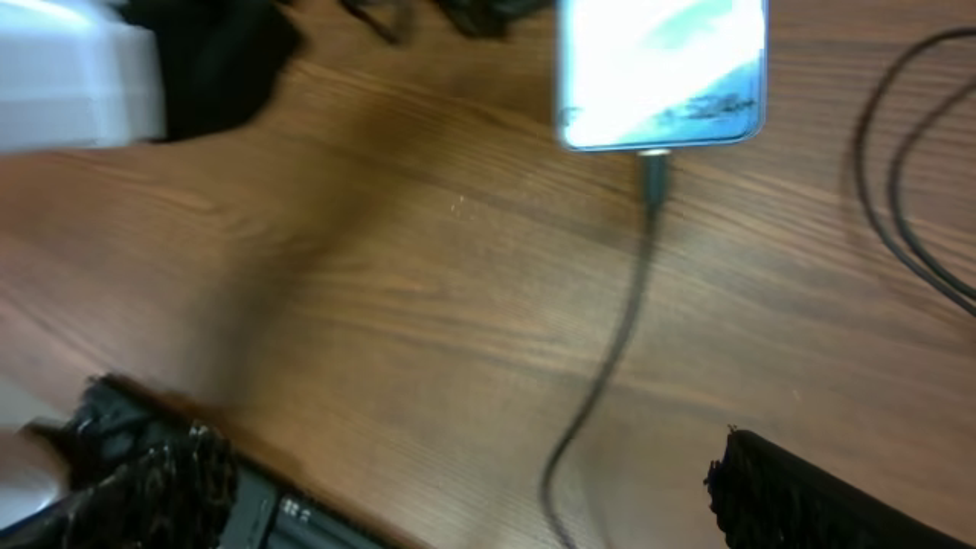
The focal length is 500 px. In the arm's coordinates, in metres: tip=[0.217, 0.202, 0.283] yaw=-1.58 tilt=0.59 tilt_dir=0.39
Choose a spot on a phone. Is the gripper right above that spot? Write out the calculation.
Phone: pixel (662, 58)
Spot straight below the gripper: (581, 358)
Offset right in the image ≈ 0.045 m
Offset up in the image ≈ 0.128 m
Image right, in the arm's axes = (cos(yaw), sin(yaw)) = (cos(-1.58), sin(-1.58)) = (-0.009, -1.000)
Image up, in the arm's axes = (-sin(yaw), cos(yaw)) = (1.000, -0.009)
Move = offset right · image right + offset up · image up = 0.045 · (-0.009, -1.000) + 0.128 · (1.000, -0.009) = (0.128, -0.046) m
New position = tip + move = (0.217, 0.202) + (0.128, -0.046) = (0.345, 0.156) m
Distance to move = √(0.128² + (-0.046)²) = 0.136 m
Lined up (within 0.02 m)? 0.136 ≥ 0.02, so no
